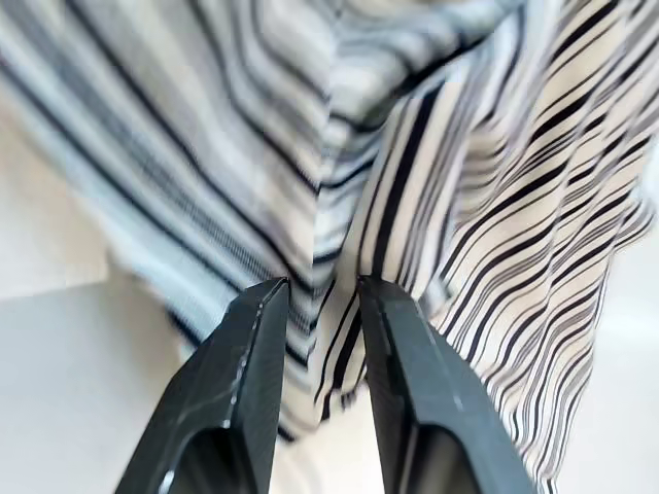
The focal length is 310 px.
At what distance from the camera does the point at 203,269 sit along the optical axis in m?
0.09

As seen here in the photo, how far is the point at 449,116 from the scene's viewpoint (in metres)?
0.08

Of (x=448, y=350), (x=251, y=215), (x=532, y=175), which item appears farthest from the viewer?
(x=532, y=175)

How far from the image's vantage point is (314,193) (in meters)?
0.09

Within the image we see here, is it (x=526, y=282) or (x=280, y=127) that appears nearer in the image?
(x=280, y=127)

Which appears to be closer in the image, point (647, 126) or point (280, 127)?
point (280, 127)

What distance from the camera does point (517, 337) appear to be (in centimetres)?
16.3

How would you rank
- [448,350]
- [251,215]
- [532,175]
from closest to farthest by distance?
[448,350] < [251,215] < [532,175]

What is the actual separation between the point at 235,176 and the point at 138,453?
6.5cm

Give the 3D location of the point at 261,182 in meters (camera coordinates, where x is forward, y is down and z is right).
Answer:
(0.088, -0.023, -0.019)

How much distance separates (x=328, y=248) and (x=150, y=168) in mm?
51

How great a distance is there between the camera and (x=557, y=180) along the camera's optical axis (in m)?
0.13

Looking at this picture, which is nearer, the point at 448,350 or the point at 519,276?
the point at 448,350

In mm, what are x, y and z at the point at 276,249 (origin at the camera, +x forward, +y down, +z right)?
(94, -5, -16)

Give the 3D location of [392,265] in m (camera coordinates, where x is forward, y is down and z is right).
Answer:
(0.098, 0.000, 0.020)

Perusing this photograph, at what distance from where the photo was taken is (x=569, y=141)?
11.9 centimetres

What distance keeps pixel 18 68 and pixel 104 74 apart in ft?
0.07

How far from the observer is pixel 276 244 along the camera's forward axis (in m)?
0.09

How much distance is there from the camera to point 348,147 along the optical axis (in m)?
0.08

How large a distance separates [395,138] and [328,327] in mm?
60

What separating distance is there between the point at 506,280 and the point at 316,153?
0.361ft

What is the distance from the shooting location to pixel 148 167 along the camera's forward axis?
79 millimetres
